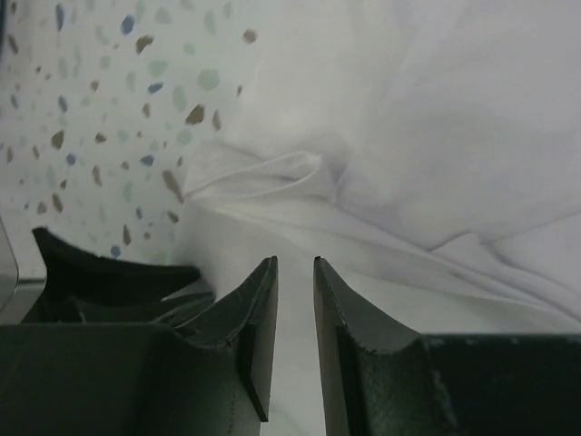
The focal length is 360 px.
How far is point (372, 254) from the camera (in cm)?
21.7
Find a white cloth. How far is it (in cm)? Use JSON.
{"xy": [402, 136], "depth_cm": 19.4}
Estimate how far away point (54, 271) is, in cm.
19.1
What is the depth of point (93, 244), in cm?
35.4
